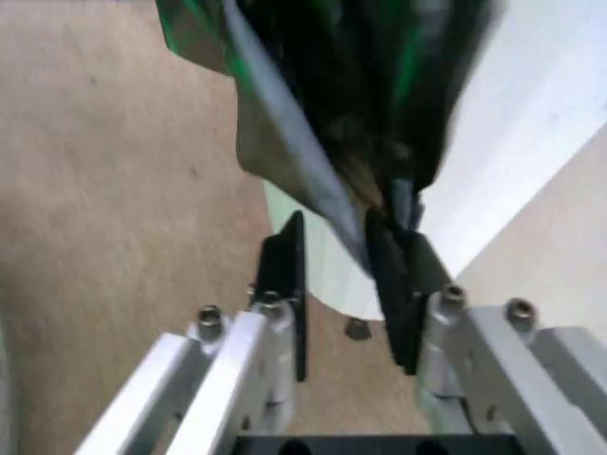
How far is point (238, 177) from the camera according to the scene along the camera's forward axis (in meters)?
0.592

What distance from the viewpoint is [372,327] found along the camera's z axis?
56.2 centimetres

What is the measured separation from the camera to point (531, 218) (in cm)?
37.3
